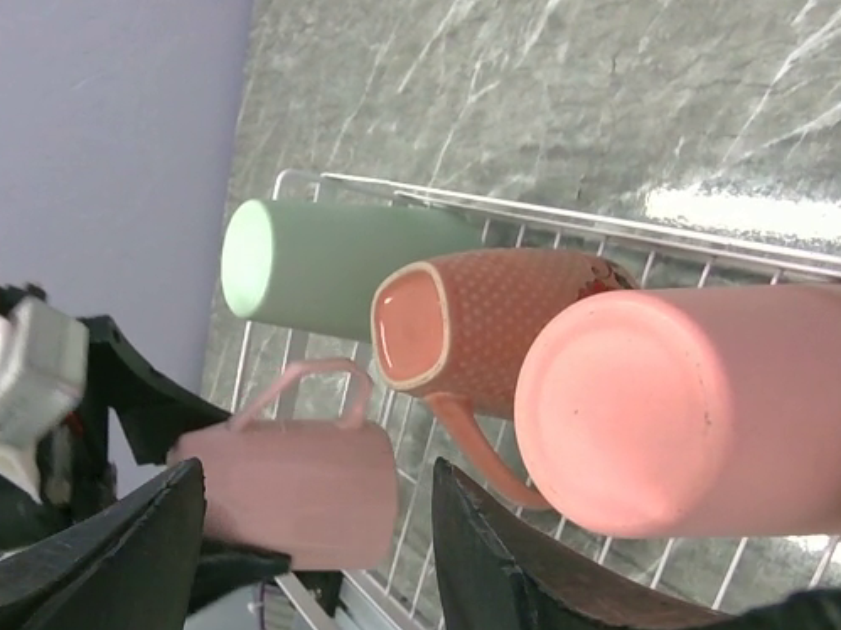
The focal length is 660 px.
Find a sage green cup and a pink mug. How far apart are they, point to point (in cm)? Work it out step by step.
Sage green cup: at (304, 263), depth: about 32.0 cm
Pink mug: at (686, 413), depth: about 14.3 cm
Offset in the image plane: about 11.4 cm
Depth offset = 32.0 - 14.3 = 17.7 cm
Distance = sqrt(offset in the image plane^2 + depth offset^2) = sqrt(11.4^2 + 17.7^2) = 21.1 cm
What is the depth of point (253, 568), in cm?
32.2
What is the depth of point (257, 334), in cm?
72.0
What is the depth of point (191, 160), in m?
0.771
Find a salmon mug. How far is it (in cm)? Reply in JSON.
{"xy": [457, 320], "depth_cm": 24.6}
